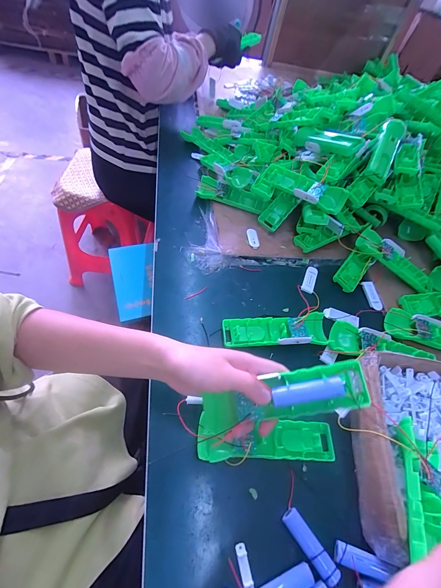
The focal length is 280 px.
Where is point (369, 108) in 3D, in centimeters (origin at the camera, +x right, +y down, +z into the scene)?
(33.0, -41.1, 61.0)

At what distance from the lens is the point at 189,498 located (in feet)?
1.021

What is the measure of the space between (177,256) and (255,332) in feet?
0.641

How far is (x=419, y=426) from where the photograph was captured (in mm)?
337

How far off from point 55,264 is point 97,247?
206mm

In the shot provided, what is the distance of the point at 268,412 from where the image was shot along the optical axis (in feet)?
0.870

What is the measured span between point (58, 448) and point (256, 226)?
47.7 cm

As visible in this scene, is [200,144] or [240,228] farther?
[200,144]

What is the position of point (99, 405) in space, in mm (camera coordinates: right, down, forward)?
(-192, 177, 440)

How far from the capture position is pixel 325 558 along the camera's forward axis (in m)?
0.275

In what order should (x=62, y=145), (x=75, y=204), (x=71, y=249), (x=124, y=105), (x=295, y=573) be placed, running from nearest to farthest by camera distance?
1. (x=295, y=573)
2. (x=124, y=105)
3. (x=75, y=204)
4. (x=71, y=249)
5. (x=62, y=145)

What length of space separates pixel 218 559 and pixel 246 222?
19.52 inches

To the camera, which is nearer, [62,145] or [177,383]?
[177,383]

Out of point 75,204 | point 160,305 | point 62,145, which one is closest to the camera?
point 160,305

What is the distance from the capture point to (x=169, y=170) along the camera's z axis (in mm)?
613

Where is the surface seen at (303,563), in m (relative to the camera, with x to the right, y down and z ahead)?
(0.083, 0.270, 0.277)

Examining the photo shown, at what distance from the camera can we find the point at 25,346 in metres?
0.325

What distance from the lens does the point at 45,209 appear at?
5.049 feet

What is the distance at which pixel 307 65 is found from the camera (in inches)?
47.47

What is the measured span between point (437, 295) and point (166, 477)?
1.758 ft

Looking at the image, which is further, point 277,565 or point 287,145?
point 287,145

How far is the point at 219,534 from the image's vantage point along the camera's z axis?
0.952ft

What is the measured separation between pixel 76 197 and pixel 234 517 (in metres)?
0.988
